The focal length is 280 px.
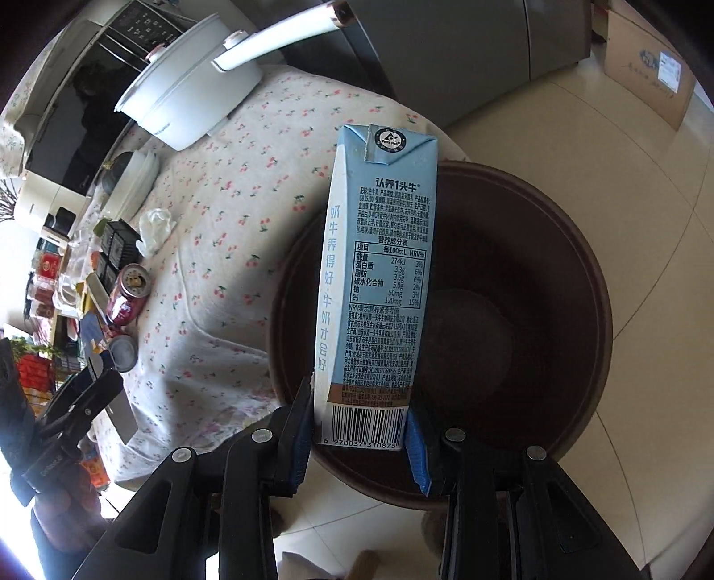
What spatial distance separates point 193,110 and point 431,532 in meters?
0.730

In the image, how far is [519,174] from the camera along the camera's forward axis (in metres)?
0.420

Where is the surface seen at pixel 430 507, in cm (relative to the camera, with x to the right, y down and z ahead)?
(4.7, 12.5, 14.2)

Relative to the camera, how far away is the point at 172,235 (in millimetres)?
277

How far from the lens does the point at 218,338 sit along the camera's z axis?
0.234 meters

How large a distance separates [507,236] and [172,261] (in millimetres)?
347

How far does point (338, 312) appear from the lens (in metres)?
0.087

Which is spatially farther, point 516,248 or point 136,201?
point 136,201

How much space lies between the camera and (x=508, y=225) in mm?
196

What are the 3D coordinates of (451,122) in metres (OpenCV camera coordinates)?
(0.196, -0.403, 0.453)

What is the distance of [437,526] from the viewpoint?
12.16 inches

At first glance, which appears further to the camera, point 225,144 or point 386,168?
point 225,144

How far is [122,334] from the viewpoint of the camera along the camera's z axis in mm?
256

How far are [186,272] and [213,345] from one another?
8.0cm

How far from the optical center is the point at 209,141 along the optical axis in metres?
0.320

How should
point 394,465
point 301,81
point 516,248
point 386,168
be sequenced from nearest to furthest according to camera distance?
point 386,168
point 394,465
point 516,248
point 301,81

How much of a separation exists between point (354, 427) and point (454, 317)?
357 mm

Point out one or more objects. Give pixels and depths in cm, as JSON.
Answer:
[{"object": "dark brown round bin", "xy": [513, 312], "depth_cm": 32.9}, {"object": "light-blue milk carton", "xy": [379, 277], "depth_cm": 8.6}]
